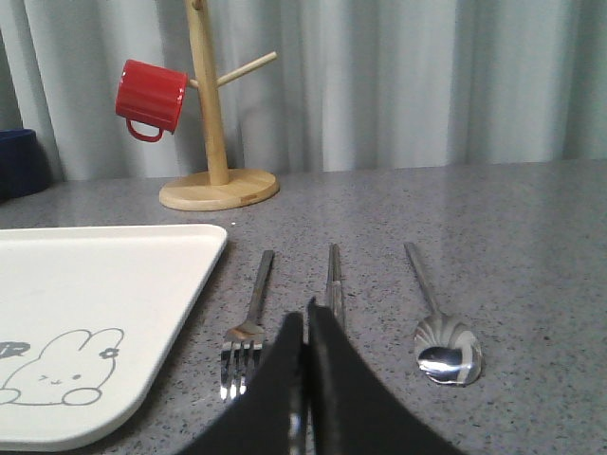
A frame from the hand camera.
Measured from the camera, the closer of point 76,426 and point 461,300 is point 76,426.
From where the picture was taken, point 346,390 is about 8 centimetres away.
Measured from the camera, point 363,52 is 62 centimetres away.
The 3D distance between point 346,390 and point 277,168 comes to 61 centimetres.
The distance of point 269,413 from point 76,426 is about 21 centimetres.
